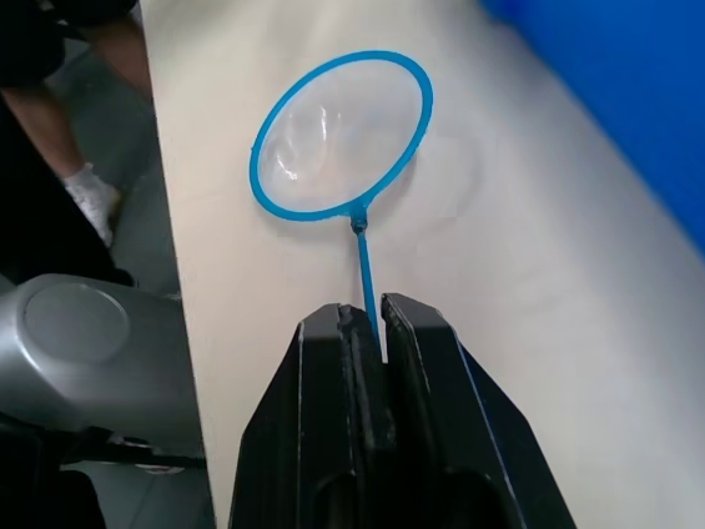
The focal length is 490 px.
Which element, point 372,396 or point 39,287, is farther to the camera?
point 39,287

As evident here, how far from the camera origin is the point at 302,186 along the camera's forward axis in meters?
0.18

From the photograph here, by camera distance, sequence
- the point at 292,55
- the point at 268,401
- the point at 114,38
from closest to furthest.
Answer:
the point at 268,401 → the point at 292,55 → the point at 114,38

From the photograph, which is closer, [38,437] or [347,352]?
[347,352]

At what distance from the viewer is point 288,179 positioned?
0.18m

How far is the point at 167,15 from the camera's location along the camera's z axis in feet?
1.03

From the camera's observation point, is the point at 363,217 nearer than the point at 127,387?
Yes

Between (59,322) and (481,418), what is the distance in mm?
271

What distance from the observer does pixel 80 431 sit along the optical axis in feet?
0.87

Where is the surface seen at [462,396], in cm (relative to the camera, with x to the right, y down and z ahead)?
(1.4, 1.7, 6.3)

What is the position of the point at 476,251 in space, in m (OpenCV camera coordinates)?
(0.036, -0.004, 0.144)

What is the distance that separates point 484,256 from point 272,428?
0.320 ft

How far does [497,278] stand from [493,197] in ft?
0.09

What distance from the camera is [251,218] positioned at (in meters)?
0.18

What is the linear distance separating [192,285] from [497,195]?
0.354 ft

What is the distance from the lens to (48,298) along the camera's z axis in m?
0.27

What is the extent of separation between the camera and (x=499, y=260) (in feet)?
0.46

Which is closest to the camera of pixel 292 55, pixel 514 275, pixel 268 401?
pixel 268 401

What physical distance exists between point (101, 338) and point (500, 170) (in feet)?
0.80

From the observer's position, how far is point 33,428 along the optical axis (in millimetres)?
243

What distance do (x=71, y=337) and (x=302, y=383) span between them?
0.826 ft

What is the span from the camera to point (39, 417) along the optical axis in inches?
10.02

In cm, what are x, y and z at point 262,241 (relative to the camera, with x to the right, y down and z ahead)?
(-3.1, -0.8, 16.8)
